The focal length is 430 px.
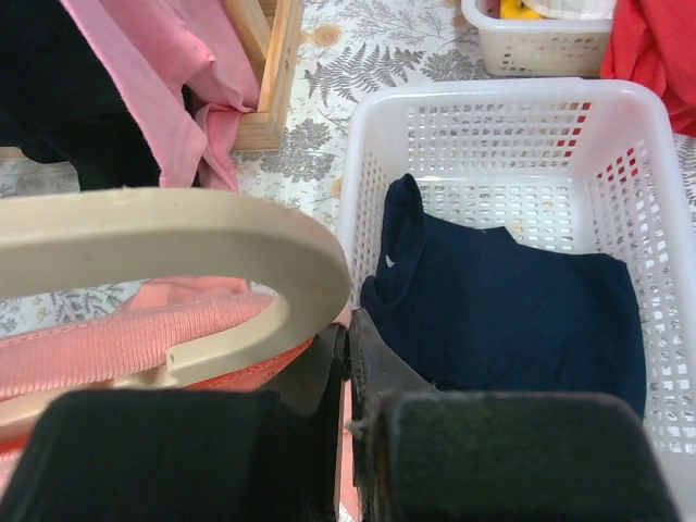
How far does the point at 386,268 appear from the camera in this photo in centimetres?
39.2

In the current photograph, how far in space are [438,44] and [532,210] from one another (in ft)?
0.846

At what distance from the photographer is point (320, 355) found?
10.6cm

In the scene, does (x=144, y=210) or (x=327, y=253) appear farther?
(x=327, y=253)

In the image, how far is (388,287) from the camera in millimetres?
360

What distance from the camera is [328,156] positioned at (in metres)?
0.506

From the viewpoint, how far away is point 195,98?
452mm

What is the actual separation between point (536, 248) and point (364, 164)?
0.606ft

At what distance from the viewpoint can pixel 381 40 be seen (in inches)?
21.88

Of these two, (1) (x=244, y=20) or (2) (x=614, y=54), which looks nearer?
(2) (x=614, y=54)

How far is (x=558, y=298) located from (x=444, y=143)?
189 mm

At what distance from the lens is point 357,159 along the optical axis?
0.376m

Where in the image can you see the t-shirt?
(131,343)

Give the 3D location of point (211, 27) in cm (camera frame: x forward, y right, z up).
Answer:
(41.0, -13.6, 23.2)

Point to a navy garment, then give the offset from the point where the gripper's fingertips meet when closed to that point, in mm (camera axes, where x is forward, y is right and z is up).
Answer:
(500, 295), offset (242, 138, -8)

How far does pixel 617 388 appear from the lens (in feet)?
1.057

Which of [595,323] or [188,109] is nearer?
[595,323]

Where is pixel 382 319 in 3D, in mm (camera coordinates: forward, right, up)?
(349, 25, -44)

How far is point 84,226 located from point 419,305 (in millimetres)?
338
